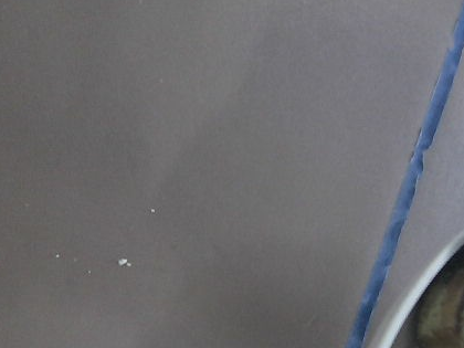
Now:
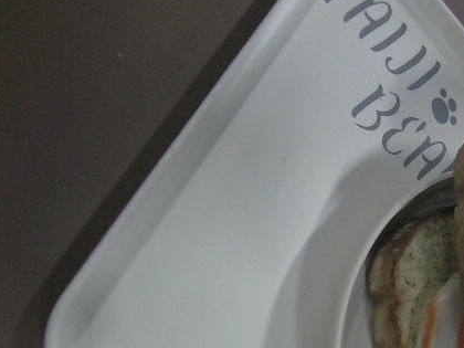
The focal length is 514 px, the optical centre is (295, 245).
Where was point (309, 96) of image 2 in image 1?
out of view
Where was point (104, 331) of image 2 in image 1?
out of view
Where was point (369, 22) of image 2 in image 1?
out of view
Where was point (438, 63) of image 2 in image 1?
out of view
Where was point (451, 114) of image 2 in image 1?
out of view
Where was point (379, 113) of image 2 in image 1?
out of view
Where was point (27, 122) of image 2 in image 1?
out of view
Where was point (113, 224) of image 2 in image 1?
out of view
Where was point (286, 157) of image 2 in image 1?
out of view
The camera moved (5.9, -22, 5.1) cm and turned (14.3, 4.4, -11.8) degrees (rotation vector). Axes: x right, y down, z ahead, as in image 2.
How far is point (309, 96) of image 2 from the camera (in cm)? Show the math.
In image 1: out of view, so can't triangulate
Estimated depth ≈ 24.6 cm
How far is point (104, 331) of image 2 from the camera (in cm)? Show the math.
In image 1: out of view, so can't triangulate
Estimated depth ≈ 19.8 cm
